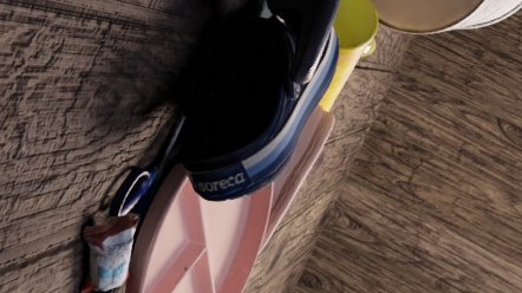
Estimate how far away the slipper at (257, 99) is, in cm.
87.3
